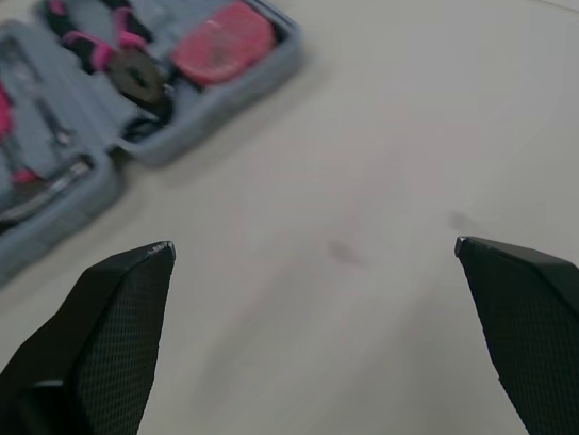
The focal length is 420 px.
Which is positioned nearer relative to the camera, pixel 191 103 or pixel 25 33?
pixel 191 103

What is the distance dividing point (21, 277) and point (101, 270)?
18.4 cm

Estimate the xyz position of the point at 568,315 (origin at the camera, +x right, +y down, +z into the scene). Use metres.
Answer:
(0.043, 0.015, 0.065)

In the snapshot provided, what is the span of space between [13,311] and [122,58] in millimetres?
156

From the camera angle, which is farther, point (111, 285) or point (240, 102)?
point (240, 102)

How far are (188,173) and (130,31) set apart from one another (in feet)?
0.351

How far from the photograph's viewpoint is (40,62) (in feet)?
0.878

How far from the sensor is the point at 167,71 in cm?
24.3

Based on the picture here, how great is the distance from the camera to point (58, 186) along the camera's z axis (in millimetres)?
215

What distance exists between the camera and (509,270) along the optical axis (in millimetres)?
81

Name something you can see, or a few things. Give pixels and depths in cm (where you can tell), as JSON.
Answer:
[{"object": "pale table", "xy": [444, 117]}, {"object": "red tape measure", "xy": [220, 42], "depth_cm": 23.6}, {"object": "hammer", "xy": [45, 190], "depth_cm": 21.5}, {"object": "grey tool case", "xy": [276, 66], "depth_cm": 23.0}]

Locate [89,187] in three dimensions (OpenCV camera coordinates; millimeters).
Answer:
(-104, -16, 212)

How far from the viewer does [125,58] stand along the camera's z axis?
0.248 m

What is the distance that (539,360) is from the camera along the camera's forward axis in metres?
0.073

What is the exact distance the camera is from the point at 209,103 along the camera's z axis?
0.729ft

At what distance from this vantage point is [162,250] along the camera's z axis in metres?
0.093

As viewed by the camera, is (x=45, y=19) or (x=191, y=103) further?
(x=45, y=19)

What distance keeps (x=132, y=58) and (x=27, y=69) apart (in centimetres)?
8.4
